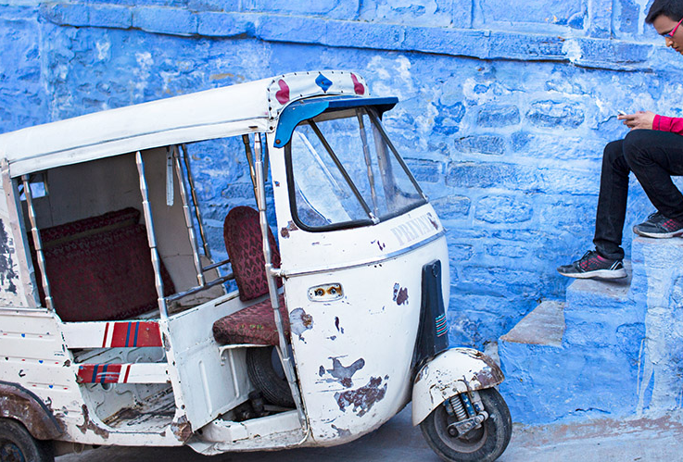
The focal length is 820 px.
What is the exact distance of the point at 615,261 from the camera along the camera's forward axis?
4.68m

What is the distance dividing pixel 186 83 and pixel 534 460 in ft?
12.9

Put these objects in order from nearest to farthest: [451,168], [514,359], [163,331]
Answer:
[163,331] → [514,359] → [451,168]

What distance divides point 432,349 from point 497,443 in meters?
0.57

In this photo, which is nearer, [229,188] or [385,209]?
[385,209]

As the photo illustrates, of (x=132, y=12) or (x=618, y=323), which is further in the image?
(x=132, y=12)

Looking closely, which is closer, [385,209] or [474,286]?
[385,209]

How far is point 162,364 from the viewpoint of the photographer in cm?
413

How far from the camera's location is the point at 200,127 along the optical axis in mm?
3866

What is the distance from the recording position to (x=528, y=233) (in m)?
5.85

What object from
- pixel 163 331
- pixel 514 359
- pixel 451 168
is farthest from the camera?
pixel 451 168

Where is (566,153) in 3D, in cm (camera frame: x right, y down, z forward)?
(160, -55, 572)

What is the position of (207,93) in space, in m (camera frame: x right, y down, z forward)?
(-0.64, -0.66, 3.96)

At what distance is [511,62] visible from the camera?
5803 mm

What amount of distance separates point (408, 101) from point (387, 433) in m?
2.46

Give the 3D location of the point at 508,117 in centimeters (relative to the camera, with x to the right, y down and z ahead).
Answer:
(121, -82, 584)

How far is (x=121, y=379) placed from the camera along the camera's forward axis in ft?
13.7

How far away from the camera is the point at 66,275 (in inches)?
184

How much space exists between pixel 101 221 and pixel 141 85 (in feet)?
6.42

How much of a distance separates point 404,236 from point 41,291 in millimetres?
1937

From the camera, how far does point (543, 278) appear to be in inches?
230

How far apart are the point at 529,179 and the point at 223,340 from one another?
268 cm

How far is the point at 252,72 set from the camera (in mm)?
6365
